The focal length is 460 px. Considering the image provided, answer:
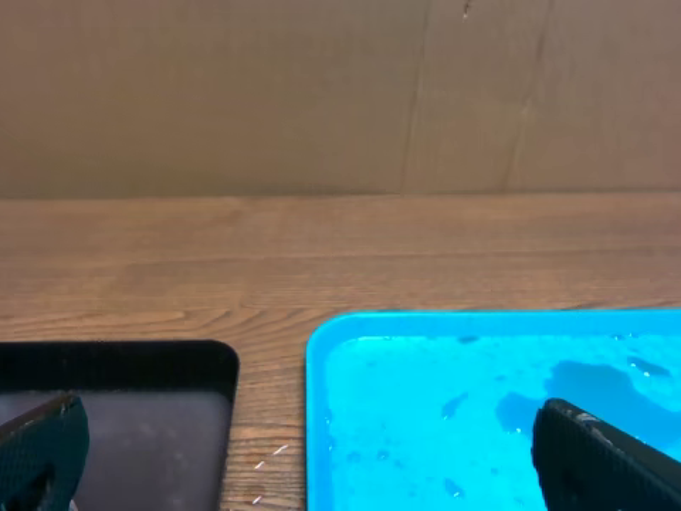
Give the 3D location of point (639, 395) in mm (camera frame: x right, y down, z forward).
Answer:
(205, 96, 328)

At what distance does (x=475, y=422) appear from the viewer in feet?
0.985

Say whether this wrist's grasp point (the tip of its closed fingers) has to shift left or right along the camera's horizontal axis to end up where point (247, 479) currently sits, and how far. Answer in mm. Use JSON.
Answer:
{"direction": "left", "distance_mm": 46}

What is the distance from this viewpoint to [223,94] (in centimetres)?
55.4

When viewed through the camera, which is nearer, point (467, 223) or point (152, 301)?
point (152, 301)

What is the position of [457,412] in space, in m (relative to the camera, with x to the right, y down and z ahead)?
(0.076, 0.103, 0.306)

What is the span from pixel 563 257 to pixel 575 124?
19.6 centimetres

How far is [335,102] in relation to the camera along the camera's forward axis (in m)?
0.564

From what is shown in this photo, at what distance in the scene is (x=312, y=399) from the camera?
29.2cm

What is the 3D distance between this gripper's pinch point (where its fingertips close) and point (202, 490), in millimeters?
193

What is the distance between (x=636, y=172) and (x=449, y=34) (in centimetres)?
31.5

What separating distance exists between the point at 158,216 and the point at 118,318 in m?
0.202

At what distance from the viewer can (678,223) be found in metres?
0.577

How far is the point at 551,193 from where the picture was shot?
2.099 ft

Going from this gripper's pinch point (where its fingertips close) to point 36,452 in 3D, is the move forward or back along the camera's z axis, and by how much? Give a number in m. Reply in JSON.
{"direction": "back", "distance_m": 0.020}

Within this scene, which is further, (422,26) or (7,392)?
(422,26)

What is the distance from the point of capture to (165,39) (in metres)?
0.519

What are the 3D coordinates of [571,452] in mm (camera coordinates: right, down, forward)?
(42, 36, 85)

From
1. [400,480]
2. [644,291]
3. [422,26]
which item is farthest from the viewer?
[422,26]

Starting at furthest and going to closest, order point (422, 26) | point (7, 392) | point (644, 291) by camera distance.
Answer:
point (422, 26), point (644, 291), point (7, 392)

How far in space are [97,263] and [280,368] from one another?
0.812 feet

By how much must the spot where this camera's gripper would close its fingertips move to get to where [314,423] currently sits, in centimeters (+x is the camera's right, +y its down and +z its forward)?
(-0.9, 6.9, 18.7)

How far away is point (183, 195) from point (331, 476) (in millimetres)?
472

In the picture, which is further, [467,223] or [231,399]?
[467,223]

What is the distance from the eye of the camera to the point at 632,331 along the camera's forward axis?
38.5 cm

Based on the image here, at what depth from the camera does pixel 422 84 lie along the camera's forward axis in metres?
0.554

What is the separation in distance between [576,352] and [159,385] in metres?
0.310
